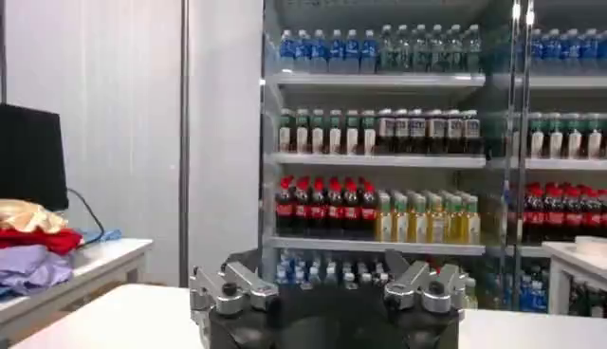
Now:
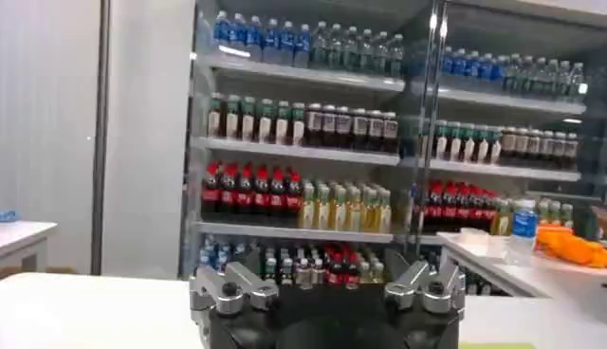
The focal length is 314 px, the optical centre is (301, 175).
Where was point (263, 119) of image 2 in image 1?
[332, 131]
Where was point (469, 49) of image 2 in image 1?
[565, 28]
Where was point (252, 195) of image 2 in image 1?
[326, 208]
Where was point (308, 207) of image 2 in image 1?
[385, 218]
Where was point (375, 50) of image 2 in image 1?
[447, 46]
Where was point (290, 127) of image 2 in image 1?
[361, 136]
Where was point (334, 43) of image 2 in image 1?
[401, 44]
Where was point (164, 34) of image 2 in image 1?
[234, 61]
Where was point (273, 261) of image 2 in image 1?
[351, 276]
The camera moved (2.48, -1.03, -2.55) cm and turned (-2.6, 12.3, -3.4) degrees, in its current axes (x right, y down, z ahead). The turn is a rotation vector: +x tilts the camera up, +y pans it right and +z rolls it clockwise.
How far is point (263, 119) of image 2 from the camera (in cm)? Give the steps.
Same point in image 1: (332, 131)
Lens distortion: small
Without the rotation = (332, 131) rotated by (2.6, -12.3, 3.4) degrees = (267, 116)
Parallax in x = 267 - 263 = 4 px, too small to triangulate
Depth by eye ≈ 134.2 cm
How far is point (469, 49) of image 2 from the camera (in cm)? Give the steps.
Same point in image 1: (565, 28)
Lens distortion: small
Without the rotation = (565, 28) rotated by (2.6, -12.3, 3.4) degrees = (477, 45)
Parallax in x = 477 - 469 = 8 px, too small to triangulate
Depth by eye ≈ 159.3 cm
